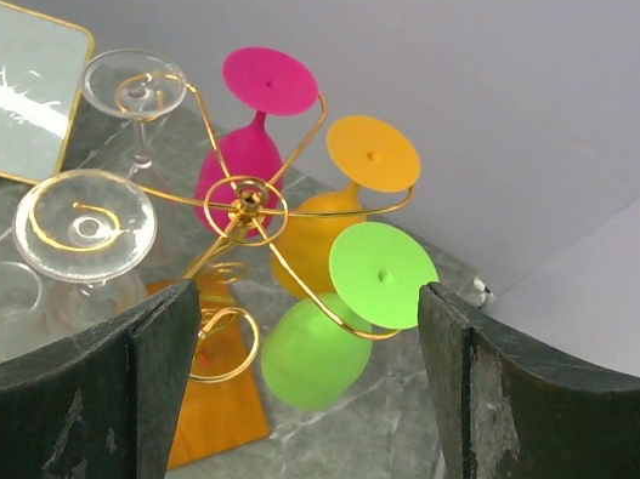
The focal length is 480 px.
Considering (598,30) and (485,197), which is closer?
(598,30)

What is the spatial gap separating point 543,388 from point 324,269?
351 mm

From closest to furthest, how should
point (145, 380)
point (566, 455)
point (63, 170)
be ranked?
point (566, 455) → point (145, 380) → point (63, 170)

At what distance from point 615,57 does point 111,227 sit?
19.69 inches

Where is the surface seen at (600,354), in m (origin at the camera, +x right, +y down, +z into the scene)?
(0.290, 0.119, 0.486)

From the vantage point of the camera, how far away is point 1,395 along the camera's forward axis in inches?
2.46

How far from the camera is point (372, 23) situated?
0.558m

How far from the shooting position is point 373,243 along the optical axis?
0.307 metres

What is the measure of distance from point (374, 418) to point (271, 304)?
19.7 cm

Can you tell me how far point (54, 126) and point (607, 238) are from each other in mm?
710

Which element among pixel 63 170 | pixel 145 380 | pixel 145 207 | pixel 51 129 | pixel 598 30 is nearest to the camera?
pixel 145 380

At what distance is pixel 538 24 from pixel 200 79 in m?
0.477

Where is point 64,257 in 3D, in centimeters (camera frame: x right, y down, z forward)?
(-13.1, 0.9, 24.6)

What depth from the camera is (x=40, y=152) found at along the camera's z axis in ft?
1.981

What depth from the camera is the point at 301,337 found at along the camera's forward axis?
1.154ft

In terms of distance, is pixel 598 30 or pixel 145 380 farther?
pixel 598 30

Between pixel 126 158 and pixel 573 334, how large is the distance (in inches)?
25.04

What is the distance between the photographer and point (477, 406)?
98mm

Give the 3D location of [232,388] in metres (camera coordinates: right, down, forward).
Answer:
(-0.100, 0.171, 0.551)

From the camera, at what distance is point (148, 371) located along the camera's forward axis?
0.370 feet

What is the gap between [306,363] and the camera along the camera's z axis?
1.163ft

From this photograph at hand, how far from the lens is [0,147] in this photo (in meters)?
0.594

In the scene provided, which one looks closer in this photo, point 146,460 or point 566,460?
point 566,460
